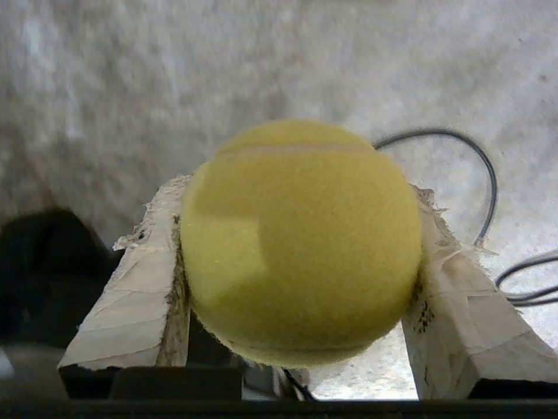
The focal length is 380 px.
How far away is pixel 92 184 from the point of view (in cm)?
48.1

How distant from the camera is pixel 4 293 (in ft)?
1.083

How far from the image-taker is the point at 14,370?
0.292 metres

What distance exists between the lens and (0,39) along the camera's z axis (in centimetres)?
37.8

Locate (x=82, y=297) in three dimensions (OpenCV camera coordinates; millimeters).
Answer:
(-180, 80, 328)

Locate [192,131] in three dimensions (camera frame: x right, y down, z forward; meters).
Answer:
(-0.106, -0.095, 0.448)

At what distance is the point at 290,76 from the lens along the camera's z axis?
41.8 centimetres

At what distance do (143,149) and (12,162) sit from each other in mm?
173

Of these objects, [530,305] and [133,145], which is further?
[530,305]

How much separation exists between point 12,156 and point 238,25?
32.8 centimetres

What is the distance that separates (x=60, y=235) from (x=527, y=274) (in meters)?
0.704

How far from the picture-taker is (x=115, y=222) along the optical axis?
51.7 cm

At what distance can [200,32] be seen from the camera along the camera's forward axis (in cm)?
38.8

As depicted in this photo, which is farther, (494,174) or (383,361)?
(383,361)

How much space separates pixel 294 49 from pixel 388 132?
0.152 metres

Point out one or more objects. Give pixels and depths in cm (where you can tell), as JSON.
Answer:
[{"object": "tennis ball", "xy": [301, 245]}, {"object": "floor", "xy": [60, 88], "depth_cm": 41.0}]

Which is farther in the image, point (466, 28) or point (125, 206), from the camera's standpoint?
point (125, 206)

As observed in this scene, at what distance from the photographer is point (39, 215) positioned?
1.468ft
